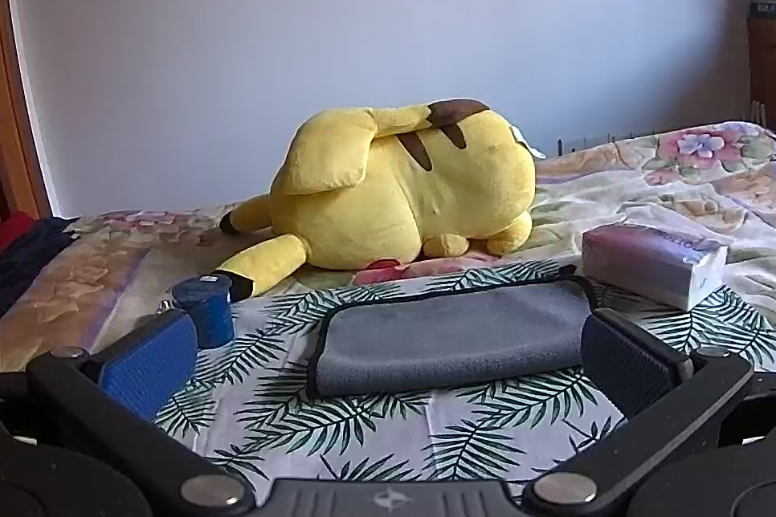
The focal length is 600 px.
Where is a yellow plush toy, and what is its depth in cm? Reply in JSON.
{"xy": [402, 183], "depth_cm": 85.3}
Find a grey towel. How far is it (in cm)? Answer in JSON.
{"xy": [478, 335], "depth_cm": 59.3}
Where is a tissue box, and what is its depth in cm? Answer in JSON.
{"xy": [666, 266], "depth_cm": 59.6}
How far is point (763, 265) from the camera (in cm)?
67.8
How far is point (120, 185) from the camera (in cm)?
193.5
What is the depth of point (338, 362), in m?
0.551
